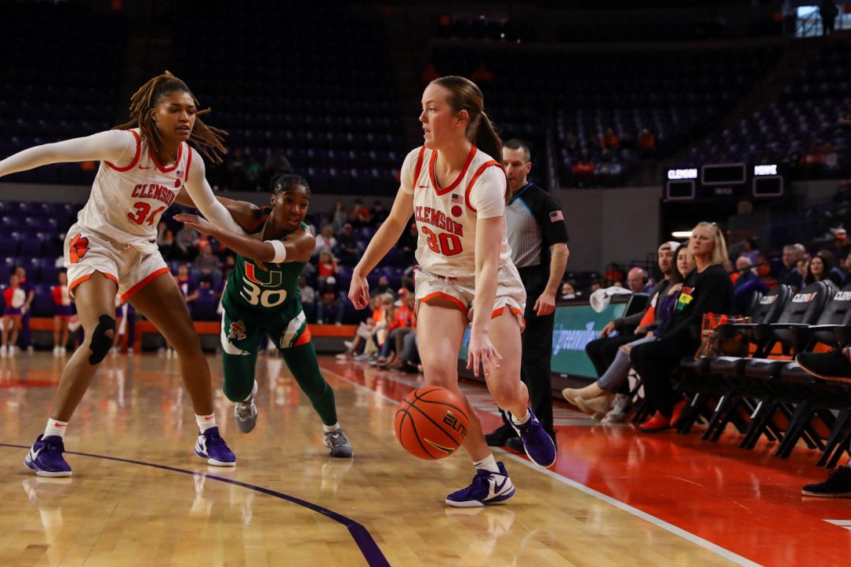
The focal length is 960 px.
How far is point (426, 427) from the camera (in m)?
3.479
